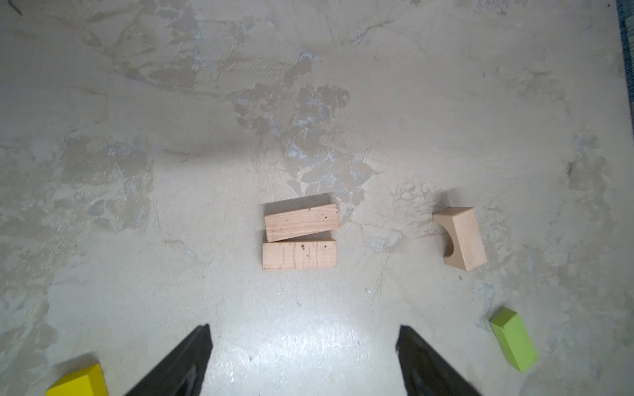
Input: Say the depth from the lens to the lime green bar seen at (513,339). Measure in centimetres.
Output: 26.5
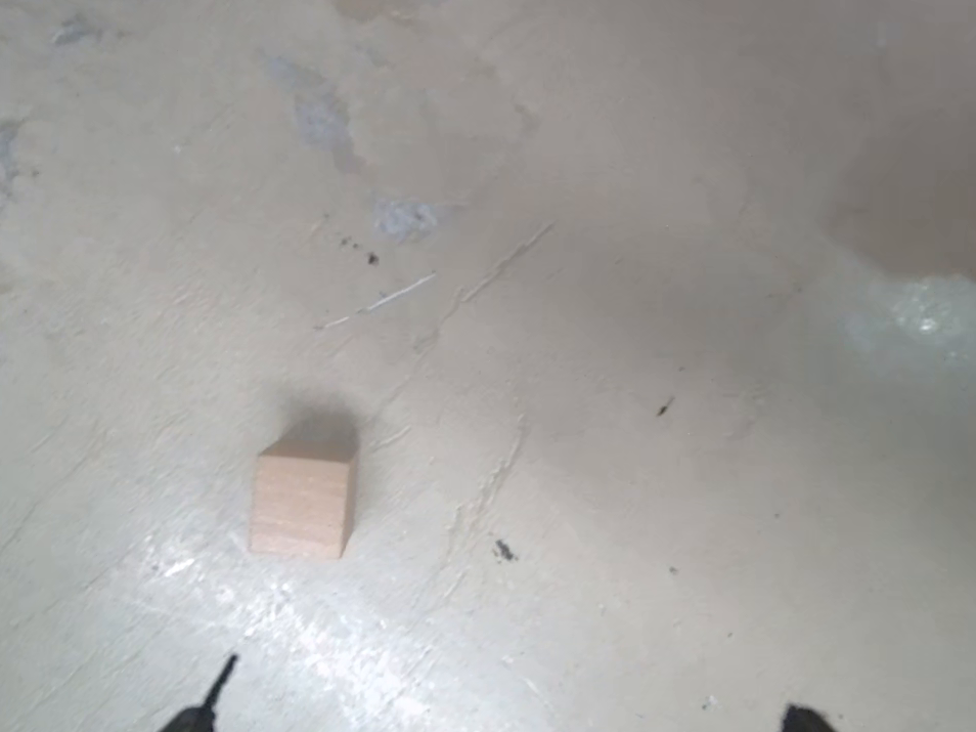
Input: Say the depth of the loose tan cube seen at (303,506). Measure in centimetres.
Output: 18.8
